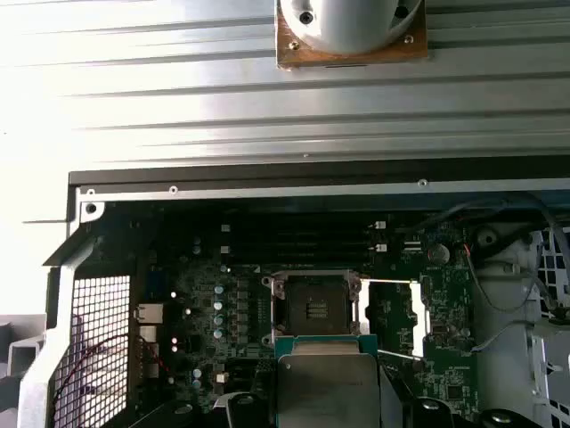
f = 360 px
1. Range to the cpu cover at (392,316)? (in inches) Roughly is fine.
13 in
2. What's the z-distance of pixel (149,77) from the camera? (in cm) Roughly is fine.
39 cm
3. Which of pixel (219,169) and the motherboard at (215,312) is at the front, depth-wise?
pixel (219,169)
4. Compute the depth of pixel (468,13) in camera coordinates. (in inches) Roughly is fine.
15 in
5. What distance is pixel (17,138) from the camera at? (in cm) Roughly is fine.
39 cm
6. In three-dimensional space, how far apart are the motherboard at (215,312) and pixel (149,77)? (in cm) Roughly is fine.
26 cm
